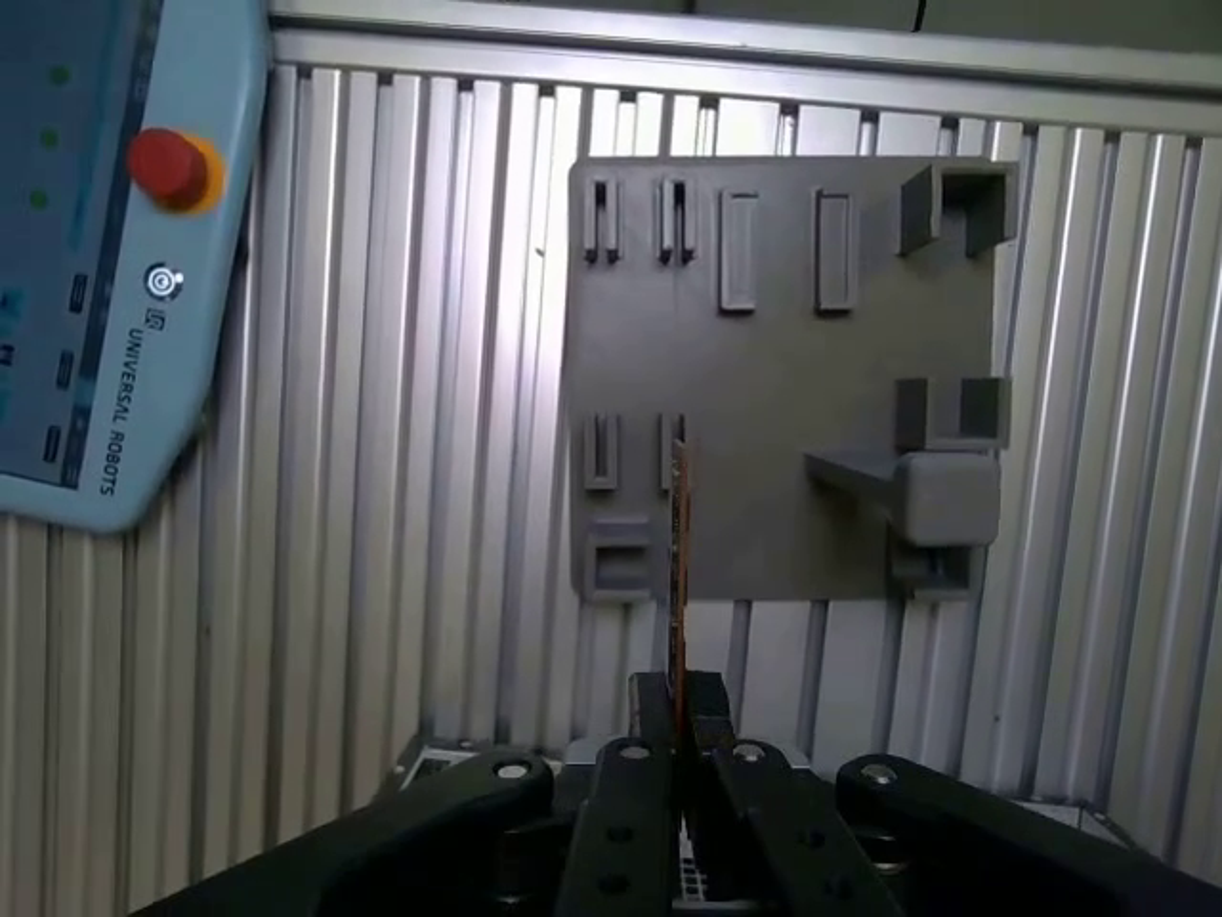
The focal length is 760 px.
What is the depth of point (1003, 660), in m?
0.386
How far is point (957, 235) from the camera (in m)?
0.361
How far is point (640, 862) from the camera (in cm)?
8.5
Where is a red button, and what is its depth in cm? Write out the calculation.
Position in the image: (167, 167)
Endpoints: (148, 192), (189, 142)
Size in the image = sqrt((189 - 148)^2 + (192 - 142)^2) = 65 px
Actual size ≈ 2.8 cm
Distance = focal length * actual size / size in the image = 760 * 2.8 / 65 = 32.7 cm
